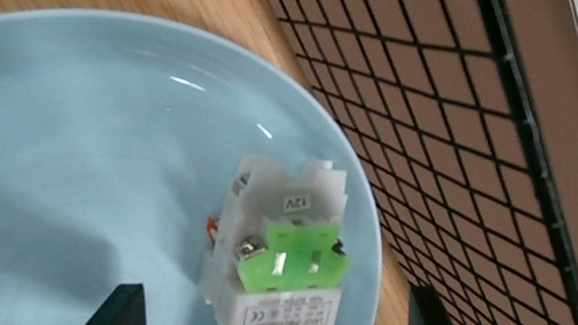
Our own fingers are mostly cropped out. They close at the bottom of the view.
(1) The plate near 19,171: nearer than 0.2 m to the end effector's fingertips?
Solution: Yes.
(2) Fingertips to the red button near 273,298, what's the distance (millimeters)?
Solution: 16
